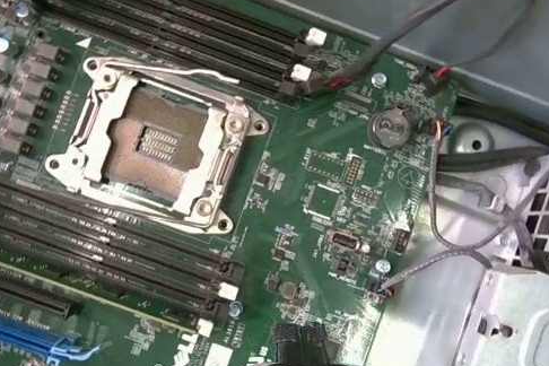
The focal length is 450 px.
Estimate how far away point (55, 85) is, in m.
0.234
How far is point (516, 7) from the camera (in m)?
0.176
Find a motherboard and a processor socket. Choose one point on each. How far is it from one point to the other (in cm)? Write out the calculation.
Motherboard: pixel (141, 199), depth ≈ 22.9 cm
Processor socket: pixel (154, 148), depth ≈ 23.5 cm
Offset across the image ≈ 2.7 cm
Depth offset = 23.5 - 22.9 = 0.6 cm
Total distance = sqrt(offset across the image^2 + depth offset^2) = sqrt(2.7^2 + 0.6^2) = 2.8 cm
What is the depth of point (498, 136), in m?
0.264
